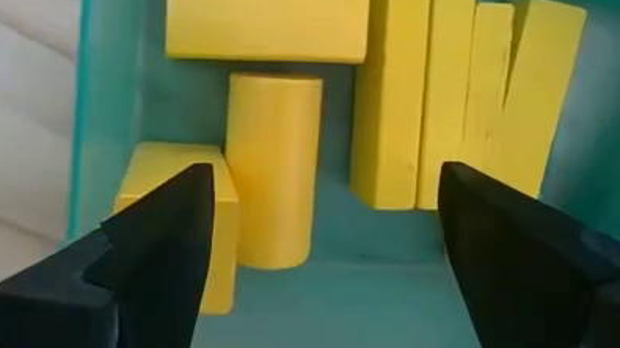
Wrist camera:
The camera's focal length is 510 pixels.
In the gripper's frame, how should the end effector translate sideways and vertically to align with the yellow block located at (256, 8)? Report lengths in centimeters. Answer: 1.6 centimeters left, 3.0 centimeters up
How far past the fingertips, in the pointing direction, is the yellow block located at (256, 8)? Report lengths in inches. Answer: 1.8 inches
